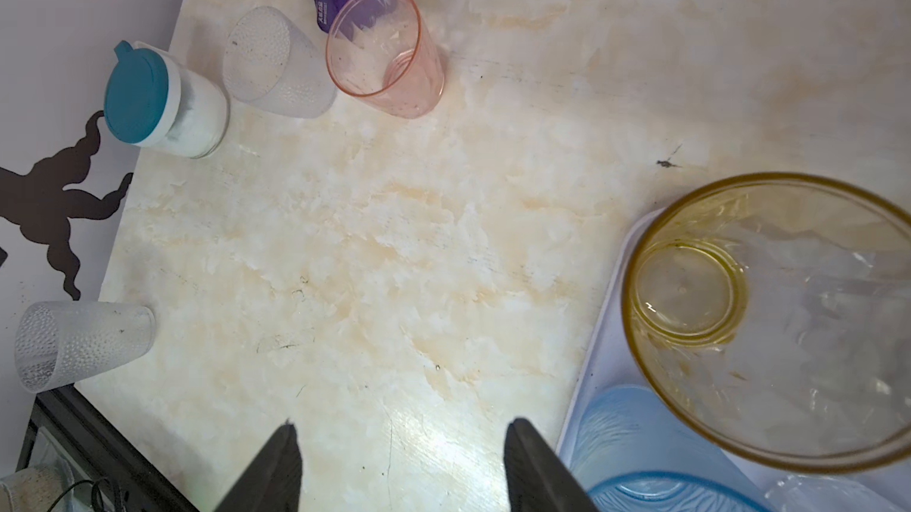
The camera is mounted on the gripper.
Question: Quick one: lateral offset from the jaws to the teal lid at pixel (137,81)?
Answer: Left by 23.9 cm.

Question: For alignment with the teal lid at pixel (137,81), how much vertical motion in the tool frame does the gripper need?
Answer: Up by 2.3 cm.

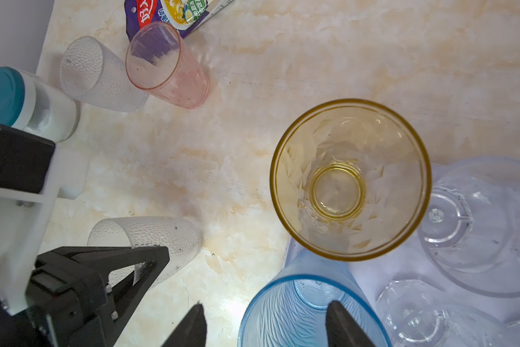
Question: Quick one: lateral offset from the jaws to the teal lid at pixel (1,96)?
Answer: Left by 35.5 cm.

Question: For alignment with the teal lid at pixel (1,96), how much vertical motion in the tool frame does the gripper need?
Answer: Up by 4.6 cm.

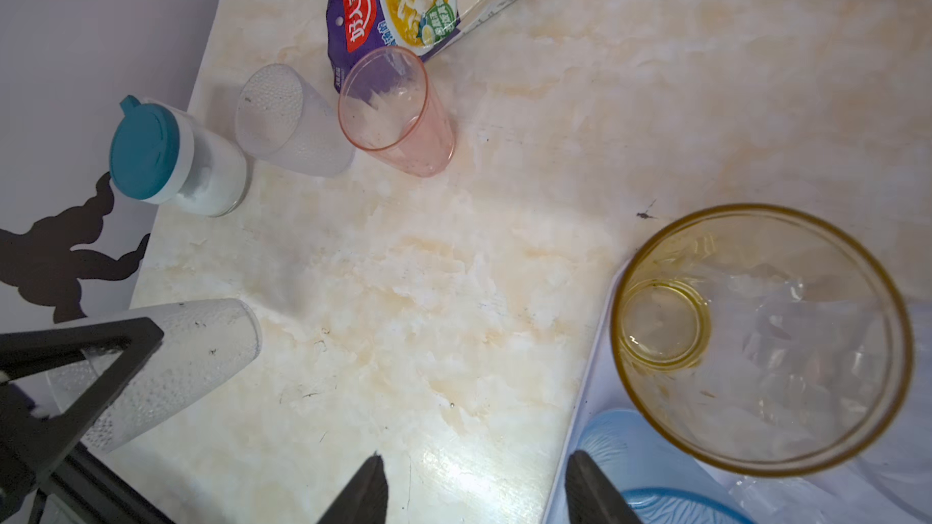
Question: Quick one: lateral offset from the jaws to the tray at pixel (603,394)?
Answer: Right by 9.6 cm.

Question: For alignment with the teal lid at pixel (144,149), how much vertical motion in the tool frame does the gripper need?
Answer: Up by 4.3 cm.

